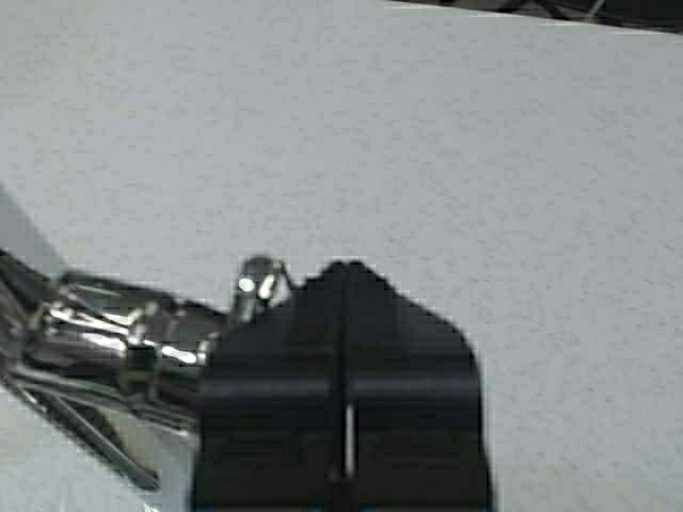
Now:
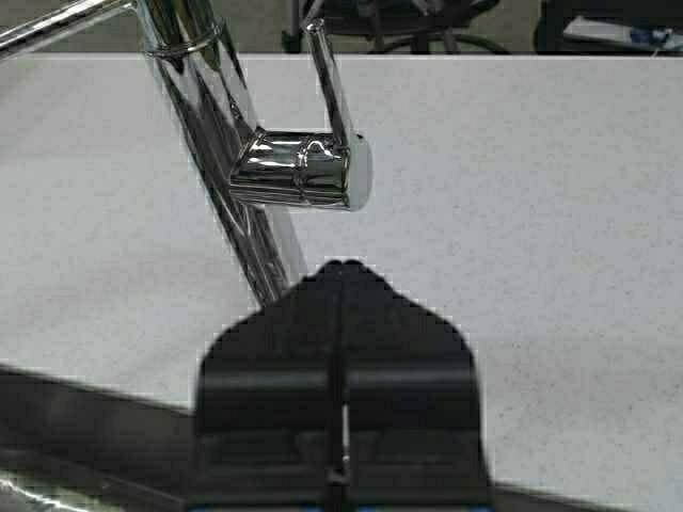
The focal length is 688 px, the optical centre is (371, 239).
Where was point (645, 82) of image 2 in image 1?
[637, 69]
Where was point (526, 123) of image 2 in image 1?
[487, 117]
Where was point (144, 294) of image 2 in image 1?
out of view
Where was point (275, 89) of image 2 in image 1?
[166, 30]
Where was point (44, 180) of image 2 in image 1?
out of view
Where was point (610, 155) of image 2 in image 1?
[591, 177]
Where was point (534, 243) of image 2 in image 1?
[489, 308]
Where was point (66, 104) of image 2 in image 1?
out of view
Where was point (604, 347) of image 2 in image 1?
[573, 483]
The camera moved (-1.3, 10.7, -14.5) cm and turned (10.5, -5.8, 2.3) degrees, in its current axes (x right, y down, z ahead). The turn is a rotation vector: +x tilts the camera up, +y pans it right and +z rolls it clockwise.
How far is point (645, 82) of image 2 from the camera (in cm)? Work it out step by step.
In image 1: (637, 69)
Lens distortion: small
With the camera's turn undone = (637, 69) rotated by (-10.5, 5.8, -2.3) degrees = (707, 182)
Parallax in y = 182 - 82 = 100 px
Pixels from centre = 182 - 239 = -57 px
Depth = (focal length * move down - pixels from centre * move ahead) / parallax = (688 * 10.7 - (-57) * (-14.5)) / 100 = (7361.6 - 826.5) / 100 = 6535.1 / 100 = 65.4 cm
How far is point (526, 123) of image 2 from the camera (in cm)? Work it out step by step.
In image 1: (487, 117)
Lens distortion: small
With the camera's turn undone = (487, 117) rotated by (-10.5, 5.8, -2.3) degrees = (555, 237)
Parallax in y = 237 - 123 = 114 px
Pixels from centre = 237 - 239 = -2 px
Depth = (focal length * move down - pixels from centre * move ahead) / parallax = (688 * 10.7 - (-2) * (-14.5)) / 114 = (7361.6 - 29) / 114 = 7332.6 / 114 = 64.3 cm
